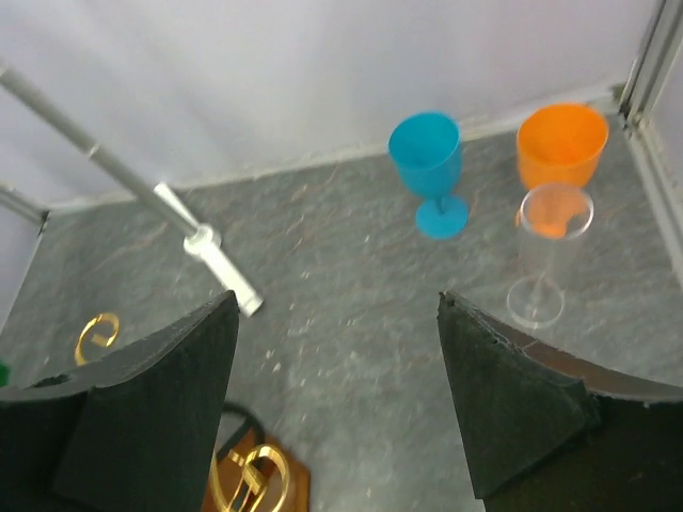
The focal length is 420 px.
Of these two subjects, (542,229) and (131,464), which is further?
(542,229)

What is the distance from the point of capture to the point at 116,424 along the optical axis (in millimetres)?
69

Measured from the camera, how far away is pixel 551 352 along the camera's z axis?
93 millimetres

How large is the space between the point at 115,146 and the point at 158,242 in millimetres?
182

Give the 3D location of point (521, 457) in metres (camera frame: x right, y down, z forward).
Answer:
(0.036, 0.040, 0.083)

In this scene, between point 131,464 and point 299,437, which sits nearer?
point 131,464

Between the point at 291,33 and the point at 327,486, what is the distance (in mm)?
560

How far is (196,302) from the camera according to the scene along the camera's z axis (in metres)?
0.674

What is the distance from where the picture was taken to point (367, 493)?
471 millimetres

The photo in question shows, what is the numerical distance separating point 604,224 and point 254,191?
1.789ft

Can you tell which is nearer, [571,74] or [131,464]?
[131,464]

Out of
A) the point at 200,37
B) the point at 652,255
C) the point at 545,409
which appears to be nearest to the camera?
the point at 545,409

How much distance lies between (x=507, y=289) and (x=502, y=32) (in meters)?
0.330

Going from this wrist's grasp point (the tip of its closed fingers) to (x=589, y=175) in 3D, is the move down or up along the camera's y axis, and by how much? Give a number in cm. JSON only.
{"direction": "up", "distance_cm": 10.2}

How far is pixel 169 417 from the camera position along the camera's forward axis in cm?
9.0

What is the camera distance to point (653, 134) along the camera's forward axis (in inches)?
23.13

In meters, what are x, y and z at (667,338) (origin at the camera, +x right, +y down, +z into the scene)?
(0.357, 0.089, 0.451)

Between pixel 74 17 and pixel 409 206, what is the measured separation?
1.664 feet

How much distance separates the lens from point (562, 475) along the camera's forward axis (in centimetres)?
6.9

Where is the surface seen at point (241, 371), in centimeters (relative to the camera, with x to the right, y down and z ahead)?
(-14.2, 16.3, 59.2)

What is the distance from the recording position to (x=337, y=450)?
50.3 centimetres

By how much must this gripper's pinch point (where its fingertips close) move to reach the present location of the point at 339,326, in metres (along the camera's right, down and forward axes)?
(0.000, 0.079, 0.427)

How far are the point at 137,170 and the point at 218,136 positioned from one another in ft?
0.670

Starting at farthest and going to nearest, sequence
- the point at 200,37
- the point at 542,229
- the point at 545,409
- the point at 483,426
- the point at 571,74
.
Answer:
the point at 571,74 → the point at 200,37 → the point at 542,229 → the point at 483,426 → the point at 545,409

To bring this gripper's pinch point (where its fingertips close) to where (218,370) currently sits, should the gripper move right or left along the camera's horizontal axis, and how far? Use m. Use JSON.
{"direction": "left", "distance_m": 0.035}

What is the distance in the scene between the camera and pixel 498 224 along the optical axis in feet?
1.881

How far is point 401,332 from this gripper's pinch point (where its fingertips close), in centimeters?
41.3
